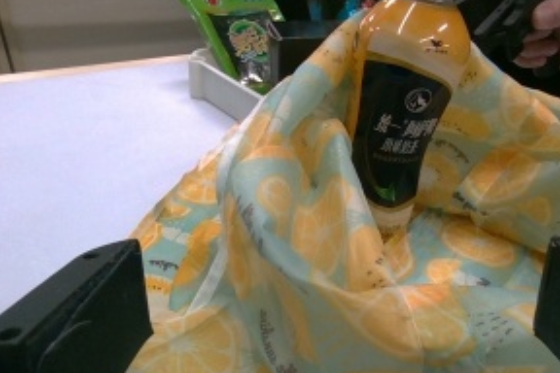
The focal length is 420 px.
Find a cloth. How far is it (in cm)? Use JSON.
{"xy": [343, 346], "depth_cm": 11.6}
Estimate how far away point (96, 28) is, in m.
1.383
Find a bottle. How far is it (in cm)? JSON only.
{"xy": [413, 47], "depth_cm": 19.1}
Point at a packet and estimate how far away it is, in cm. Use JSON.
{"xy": [232, 18], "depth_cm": 42.8}
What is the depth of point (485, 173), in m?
0.272
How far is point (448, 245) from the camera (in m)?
0.274
